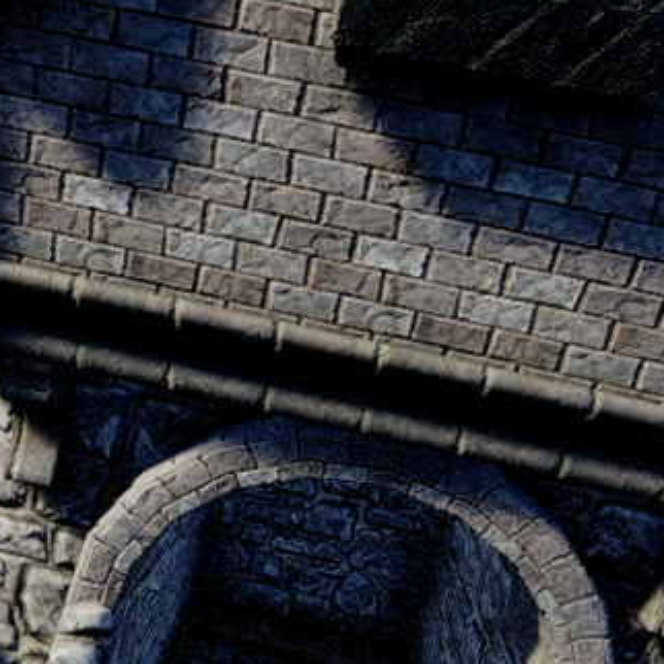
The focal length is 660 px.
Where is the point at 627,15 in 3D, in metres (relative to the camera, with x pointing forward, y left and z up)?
(2.83, -1.11, 1.17)

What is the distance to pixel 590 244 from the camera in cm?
330

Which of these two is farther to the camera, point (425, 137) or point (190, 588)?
point (190, 588)

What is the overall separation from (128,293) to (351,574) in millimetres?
6063

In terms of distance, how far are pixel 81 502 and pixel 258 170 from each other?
2.39 meters

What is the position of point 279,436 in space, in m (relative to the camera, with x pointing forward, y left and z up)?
(3.70, 0.31, -0.61)

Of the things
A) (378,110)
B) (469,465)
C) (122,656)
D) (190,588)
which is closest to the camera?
(378,110)

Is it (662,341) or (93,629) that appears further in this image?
(93,629)

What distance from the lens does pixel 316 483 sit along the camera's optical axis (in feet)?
26.7

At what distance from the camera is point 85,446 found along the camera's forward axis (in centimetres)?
402

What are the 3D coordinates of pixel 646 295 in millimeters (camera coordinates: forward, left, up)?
(3318, -1466, 139)

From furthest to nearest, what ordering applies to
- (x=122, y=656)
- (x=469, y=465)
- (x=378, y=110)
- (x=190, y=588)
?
(x=190, y=588)
(x=122, y=656)
(x=469, y=465)
(x=378, y=110)

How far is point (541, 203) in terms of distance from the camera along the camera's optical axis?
3.28 m

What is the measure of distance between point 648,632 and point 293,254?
3015 mm

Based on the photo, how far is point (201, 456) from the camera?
372 cm

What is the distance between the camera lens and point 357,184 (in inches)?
130

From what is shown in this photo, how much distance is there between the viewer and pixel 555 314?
3343mm

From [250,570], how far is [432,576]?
2.34m

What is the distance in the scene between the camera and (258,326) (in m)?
3.33

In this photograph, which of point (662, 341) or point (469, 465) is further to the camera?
point (469, 465)

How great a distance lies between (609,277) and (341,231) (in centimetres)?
128

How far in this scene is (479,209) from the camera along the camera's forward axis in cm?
330

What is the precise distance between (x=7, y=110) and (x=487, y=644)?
5325mm
